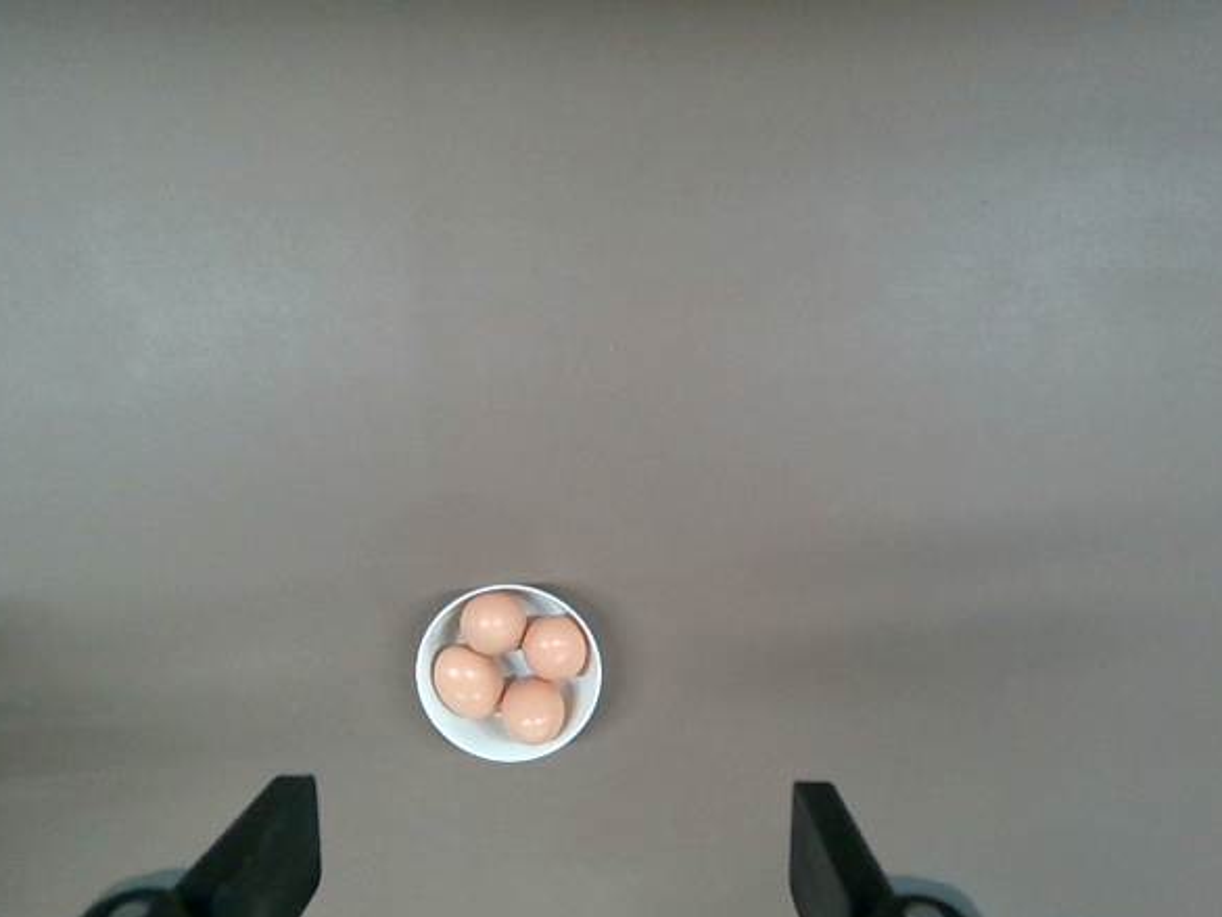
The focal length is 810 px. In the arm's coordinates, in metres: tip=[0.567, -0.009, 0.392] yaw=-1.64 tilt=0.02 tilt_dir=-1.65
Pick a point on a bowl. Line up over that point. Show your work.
Bowl: at (487, 740)
Going straight down, the gripper lands at: (580, 525)
Error right in the image ≈ -0.064 m
Error up in the image ≈ -0.137 m
Image right, in the arm's axes = (cos(yaw), sin(yaw)) = (cos(-1.64), sin(-1.64)) = (-0.069, -0.998)
Image up, in the arm's axes = (-sin(yaw), cos(yaw)) = (0.998, -0.069)
Move = error right × image right + error up × image up = -0.064 × (-0.069, -0.998) + (-0.137) × (0.998, -0.069) = (-0.132, 0.073) m
Target = tip + move = (0.567, -0.009) + (-0.132, 0.073) = (0.435, 0.064) m
Length of the move = √((-0.132)² + 0.073²) = 0.151 m
Lined up to begin with (within 0.02 m)? 0.151 ≥ 0.02, so no
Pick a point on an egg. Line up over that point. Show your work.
Egg: at (533, 700)
Going straight down, the gripper lands at: (580, 525)
Error right in the image ≈ -0.032 m
Error up in the image ≈ -0.105 m
Image right, in the arm's axes = (cos(yaw), sin(yaw)) = (cos(-1.64), sin(-1.64)) = (-0.069, -0.998)
Image up, in the arm's axes = (-sin(yaw), cos(yaw)) = (0.998, -0.069)
Move = error right × image right + error up × image up = -0.032 × (-0.069, -0.998) + (-0.105) × (0.998, -0.069) = (-0.103, 0.039) m
Target = tip + move = (0.567, -0.009) + (-0.103, 0.039) = (0.464, 0.030) m
Length of the move = √((-0.103)² + 0.039²) = 0.110 m
Lined up to begin with (within 0.02 m)? 0.110 ≥ 0.02, so no
